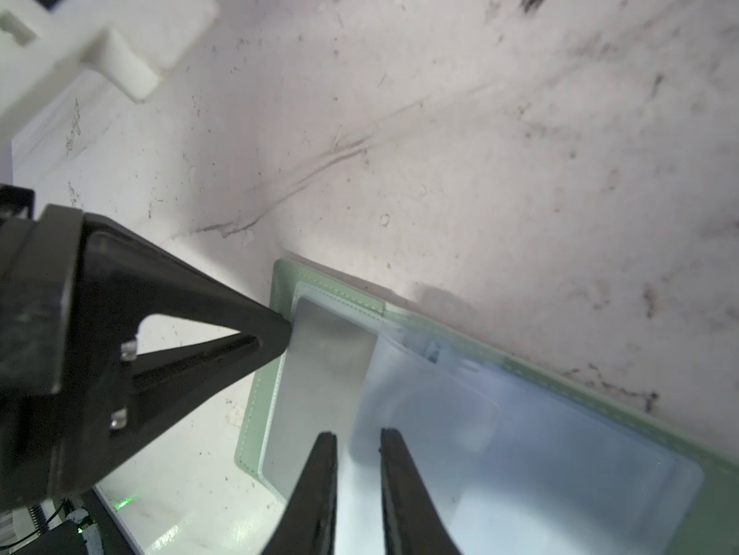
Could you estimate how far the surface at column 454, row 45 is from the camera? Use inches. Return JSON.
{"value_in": 3.9}
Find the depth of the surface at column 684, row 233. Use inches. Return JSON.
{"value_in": 3.1}
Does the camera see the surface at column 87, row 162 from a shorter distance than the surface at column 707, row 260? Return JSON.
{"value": false}
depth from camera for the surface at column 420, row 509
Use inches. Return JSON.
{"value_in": 2.6}
